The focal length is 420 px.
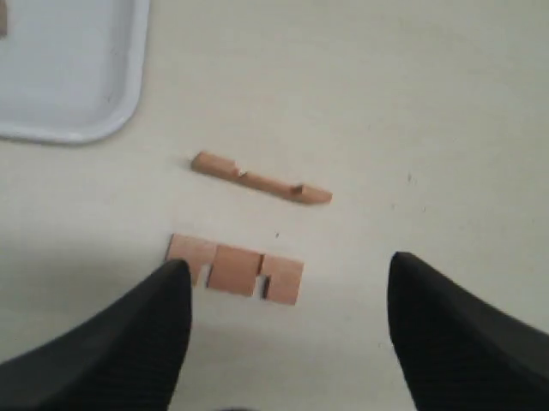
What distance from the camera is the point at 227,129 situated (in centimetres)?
25.1

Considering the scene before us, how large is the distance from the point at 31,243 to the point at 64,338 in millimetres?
151

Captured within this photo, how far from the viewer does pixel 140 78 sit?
9.30 inches

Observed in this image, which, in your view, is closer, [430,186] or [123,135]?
[123,135]

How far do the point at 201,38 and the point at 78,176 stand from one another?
0.357ft

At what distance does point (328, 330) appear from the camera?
0.818 ft

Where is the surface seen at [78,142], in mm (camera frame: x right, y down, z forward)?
(-100, -23, 219)

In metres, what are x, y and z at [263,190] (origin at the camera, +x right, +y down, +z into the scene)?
(-0.006, 0.001, 0.250)

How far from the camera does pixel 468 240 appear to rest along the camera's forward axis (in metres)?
0.298

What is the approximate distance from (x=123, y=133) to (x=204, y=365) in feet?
0.427

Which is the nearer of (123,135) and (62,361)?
(62,361)

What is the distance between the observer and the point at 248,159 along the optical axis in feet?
0.826

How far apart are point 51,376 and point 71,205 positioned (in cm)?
16.9

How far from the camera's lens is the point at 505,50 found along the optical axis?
0.346m

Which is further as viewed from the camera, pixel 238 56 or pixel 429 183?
pixel 429 183

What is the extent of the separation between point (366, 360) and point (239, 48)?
0.677 feet

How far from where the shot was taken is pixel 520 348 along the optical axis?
0.068 meters

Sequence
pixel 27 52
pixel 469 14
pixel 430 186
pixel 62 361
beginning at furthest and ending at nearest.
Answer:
pixel 469 14
pixel 430 186
pixel 27 52
pixel 62 361

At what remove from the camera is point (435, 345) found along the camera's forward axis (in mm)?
90

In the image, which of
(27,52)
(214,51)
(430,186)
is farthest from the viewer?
(430,186)

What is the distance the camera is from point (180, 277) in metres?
0.108

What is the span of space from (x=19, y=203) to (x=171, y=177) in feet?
0.241

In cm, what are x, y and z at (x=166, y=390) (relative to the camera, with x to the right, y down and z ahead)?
(-2.5, 4.8, 10.0)
